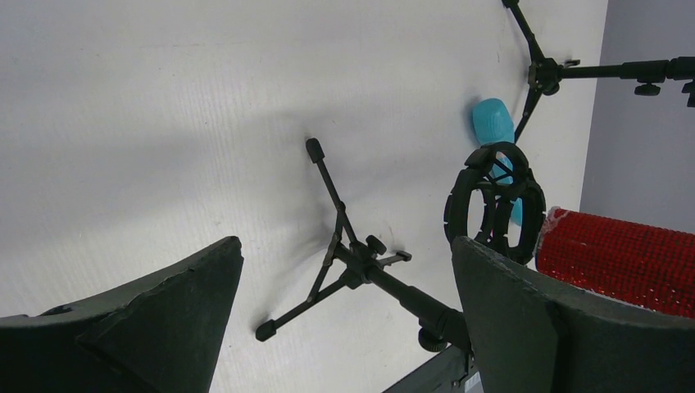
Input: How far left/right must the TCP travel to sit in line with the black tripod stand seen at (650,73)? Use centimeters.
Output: Best guess: 32.4 cm to the right.
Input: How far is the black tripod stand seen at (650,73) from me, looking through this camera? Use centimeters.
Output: The black tripod stand seen at (650,73) sits about 38.2 cm away.
